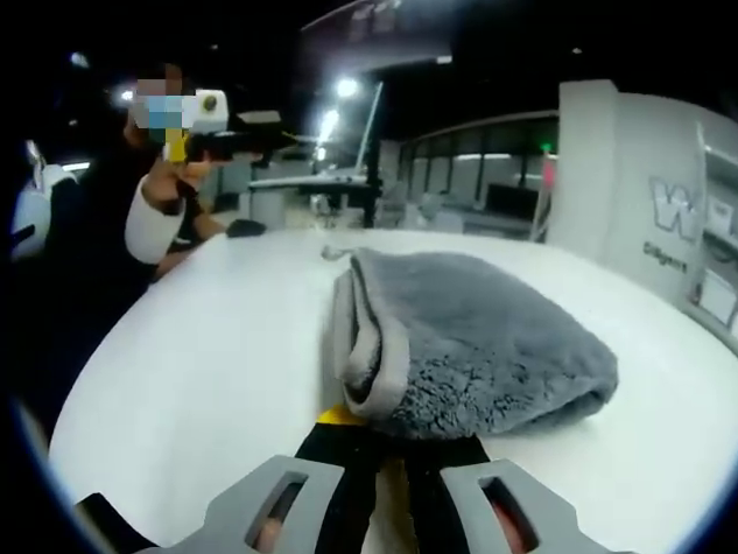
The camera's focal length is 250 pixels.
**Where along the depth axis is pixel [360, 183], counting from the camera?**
55.3 cm.

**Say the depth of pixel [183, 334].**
17.3 cm.

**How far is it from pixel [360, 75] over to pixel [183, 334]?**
68.0 cm.

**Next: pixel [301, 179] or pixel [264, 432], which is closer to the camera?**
Pixel [264, 432].

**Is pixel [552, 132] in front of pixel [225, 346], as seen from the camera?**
No.

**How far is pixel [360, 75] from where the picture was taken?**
49.3 cm.

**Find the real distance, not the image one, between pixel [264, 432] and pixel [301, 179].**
52.2 cm.

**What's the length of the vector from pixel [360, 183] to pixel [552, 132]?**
362.0 cm.

